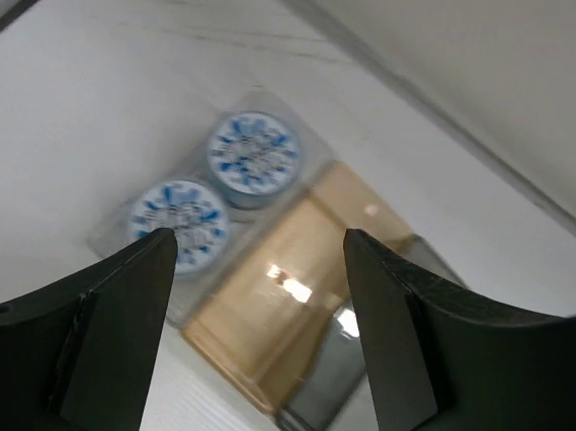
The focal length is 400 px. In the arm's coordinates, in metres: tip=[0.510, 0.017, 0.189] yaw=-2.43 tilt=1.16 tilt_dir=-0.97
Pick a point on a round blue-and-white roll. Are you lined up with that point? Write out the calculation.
Round blue-and-white roll: at (182, 205)
Spot straight below the gripper: (213, 269)
Error right in the picture ≈ -0.027 m
Error up in the picture ≈ 0.034 m
Picture right, in the arm's axes = (cos(yaw), sin(yaw)) = (cos(-2.43), sin(-2.43)) = (-0.757, -0.653)
Picture up, in the arm's axes = (-sin(yaw), cos(yaw)) = (0.653, -0.757)
Move = error right · picture right + error up · picture up = -0.027 · (-0.757, -0.653) + 0.034 · (0.653, -0.757) = (0.043, -0.008) m
Goal = tip + move = (0.510, 0.017) + (0.043, -0.008) = (0.553, 0.009) m
Length of the move = √(0.043² + (-0.008)²) = 0.044 m
Lined up (within 0.02 m)? 0.044 ≥ 0.02, so no
